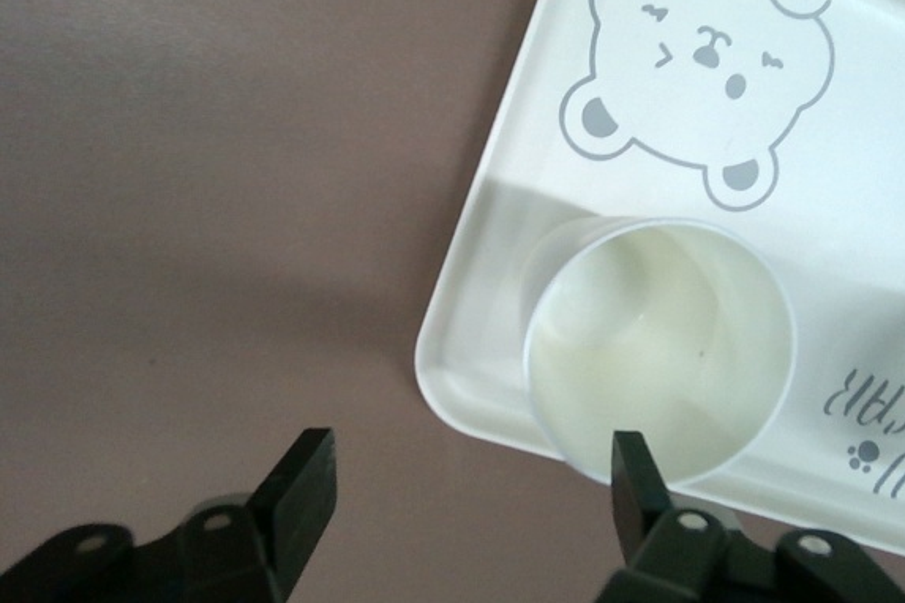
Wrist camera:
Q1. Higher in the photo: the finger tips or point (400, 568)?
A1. In the photo, the finger tips appear higher than point (400, 568).

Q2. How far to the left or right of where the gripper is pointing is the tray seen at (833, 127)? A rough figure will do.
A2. I'd say 14cm to the right.

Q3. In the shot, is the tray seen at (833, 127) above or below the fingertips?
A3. The tray seen at (833, 127) appears above the fingertips in the shot.

